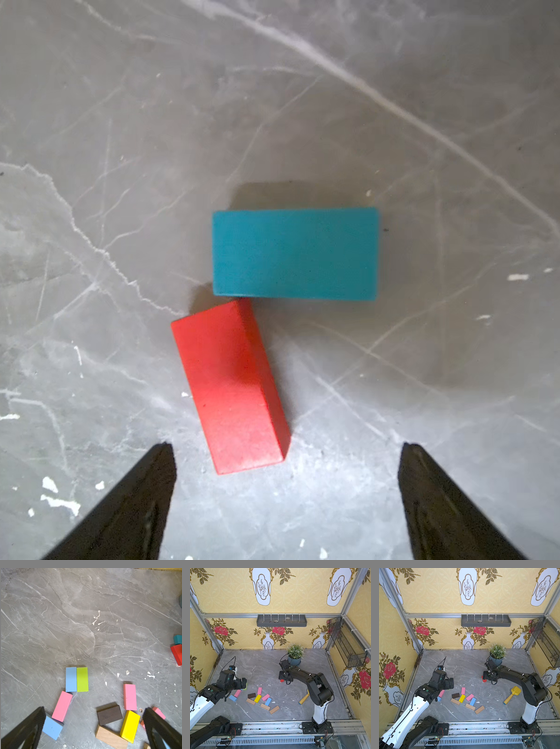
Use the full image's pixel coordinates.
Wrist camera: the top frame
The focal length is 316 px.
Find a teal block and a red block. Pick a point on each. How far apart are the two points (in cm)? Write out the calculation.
Teal block: pixel (295, 251), depth: about 11.1 cm
Red block: pixel (232, 386), depth: about 12.0 cm
Offset across the image: about 5.3 cm
Depth offset = 12.0 - 11.1 = 0.9 cm
Straight-line distance = sqrt(offset across the image^2 + depth offset^2) = sqrt(5.3^2 + 0.9^2) = 5.4 cm
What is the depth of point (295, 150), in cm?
12.3
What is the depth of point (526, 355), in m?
0.11
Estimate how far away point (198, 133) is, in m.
0.13
